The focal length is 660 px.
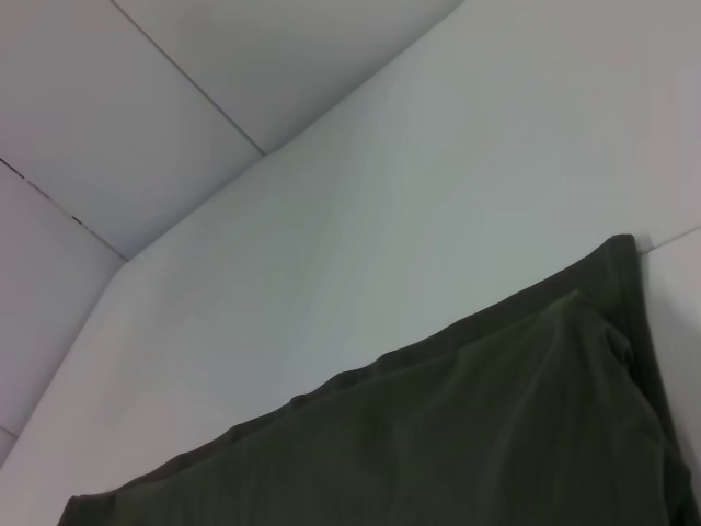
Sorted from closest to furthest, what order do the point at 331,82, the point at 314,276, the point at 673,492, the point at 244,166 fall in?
the point at 673,492 → the point at 314,276 → the point at 331,82 → the point at 244,166

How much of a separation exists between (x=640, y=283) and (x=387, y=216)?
0.920 feet

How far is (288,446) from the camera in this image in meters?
0.446

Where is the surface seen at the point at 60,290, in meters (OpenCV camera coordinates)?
(-0.490, 0.042, 1.107)

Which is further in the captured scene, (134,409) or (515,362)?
(134,409)

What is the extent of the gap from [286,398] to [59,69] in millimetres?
732

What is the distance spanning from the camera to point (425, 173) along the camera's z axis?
580mm

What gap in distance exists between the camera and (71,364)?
1001 millimetres

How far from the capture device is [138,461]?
60.0 centimetres

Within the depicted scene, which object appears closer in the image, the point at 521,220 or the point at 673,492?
the point at 673,492

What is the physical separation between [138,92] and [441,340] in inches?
29.51

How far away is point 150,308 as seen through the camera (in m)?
0.906

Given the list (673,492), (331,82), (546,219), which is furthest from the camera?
(331,82)

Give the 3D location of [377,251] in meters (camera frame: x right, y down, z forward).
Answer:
(0.017, -0.012, 0.547)

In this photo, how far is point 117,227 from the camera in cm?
117.4

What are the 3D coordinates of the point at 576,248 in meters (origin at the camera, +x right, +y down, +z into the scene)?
(0.124, -0.010, 0.378)

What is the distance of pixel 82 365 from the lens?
95.7 centimetres

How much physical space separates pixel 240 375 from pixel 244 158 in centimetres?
52.7

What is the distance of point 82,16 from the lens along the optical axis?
920 millimetres

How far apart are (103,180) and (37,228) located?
13.9 centimetres

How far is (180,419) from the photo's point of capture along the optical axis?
59.9 cm

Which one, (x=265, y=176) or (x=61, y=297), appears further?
(x=61, y=297)

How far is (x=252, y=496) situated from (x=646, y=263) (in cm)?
28.2
